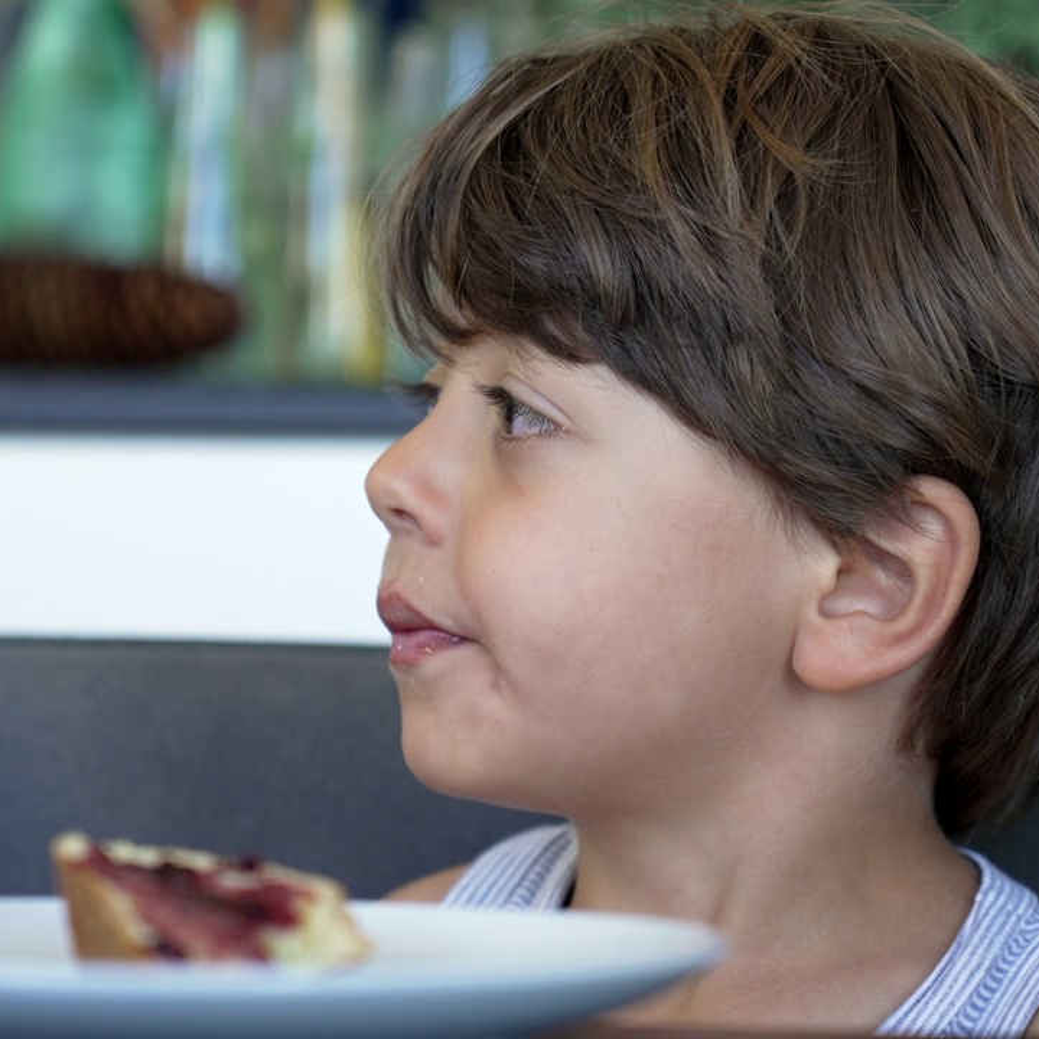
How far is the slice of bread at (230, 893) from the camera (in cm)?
76.2
